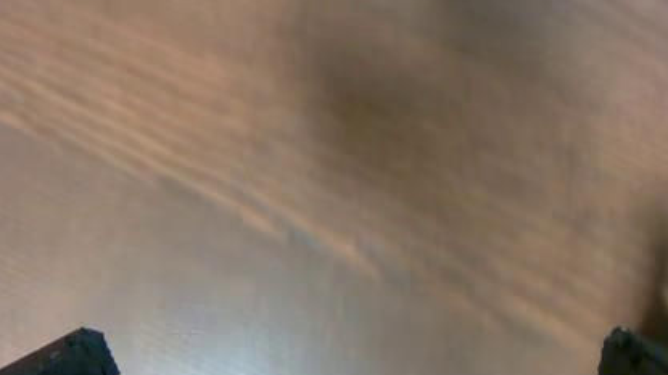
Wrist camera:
From the lens, the spot at pixel (x=189, y=361) is about 28.7 cm away.
From the viewpoint of this photo, the spot at pixel (x=659, y=325) is 29.5 cm away.
From the viewpoint of this photo, the spot at pixel (x=551, y=332) is 29.3 cm away.
